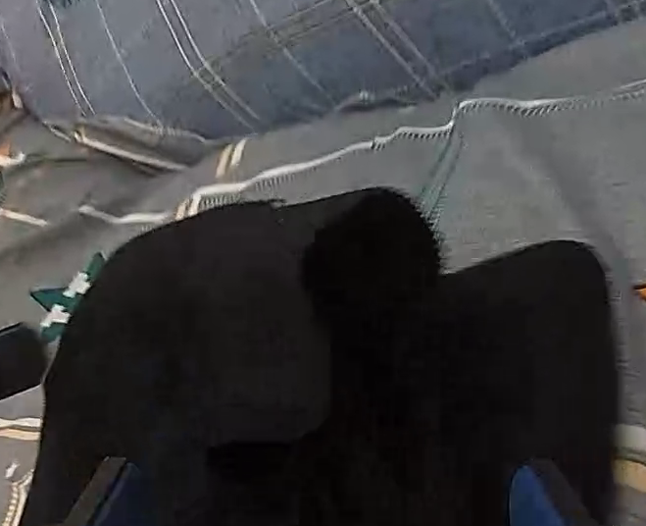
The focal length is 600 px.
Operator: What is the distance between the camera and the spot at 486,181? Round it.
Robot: around 27 centimetres
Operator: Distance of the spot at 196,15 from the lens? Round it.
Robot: around 47 centimetres
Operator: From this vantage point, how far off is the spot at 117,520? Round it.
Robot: around 9 centimetres
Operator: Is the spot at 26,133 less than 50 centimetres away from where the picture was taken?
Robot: no
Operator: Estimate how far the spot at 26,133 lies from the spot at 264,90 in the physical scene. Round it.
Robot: around 29 centimetres
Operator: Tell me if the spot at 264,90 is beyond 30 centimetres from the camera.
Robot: yes
